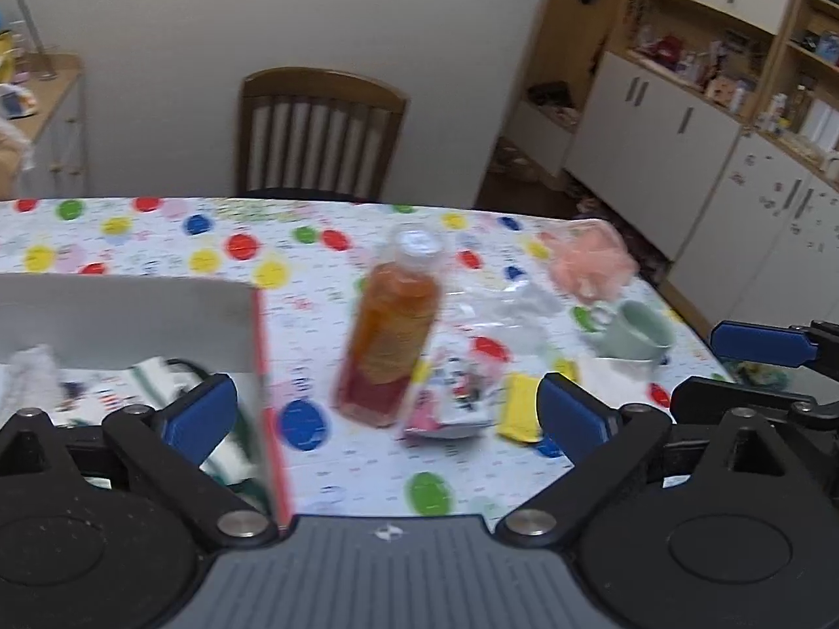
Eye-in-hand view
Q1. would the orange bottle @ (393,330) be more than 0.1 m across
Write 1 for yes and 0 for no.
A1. 0

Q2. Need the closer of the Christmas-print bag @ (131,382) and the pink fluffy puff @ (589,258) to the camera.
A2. The Christmas-print bag is nearer the lens.

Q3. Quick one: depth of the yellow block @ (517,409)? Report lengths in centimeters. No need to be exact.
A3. Roughly 45 cm from the viewpoint.

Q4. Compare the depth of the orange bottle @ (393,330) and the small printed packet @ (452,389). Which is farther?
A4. Looks like the small printed packet.

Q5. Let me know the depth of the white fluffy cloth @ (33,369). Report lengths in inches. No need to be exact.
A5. Looks like 12 in.

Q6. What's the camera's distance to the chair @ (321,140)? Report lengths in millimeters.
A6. Close to 1326 mm.

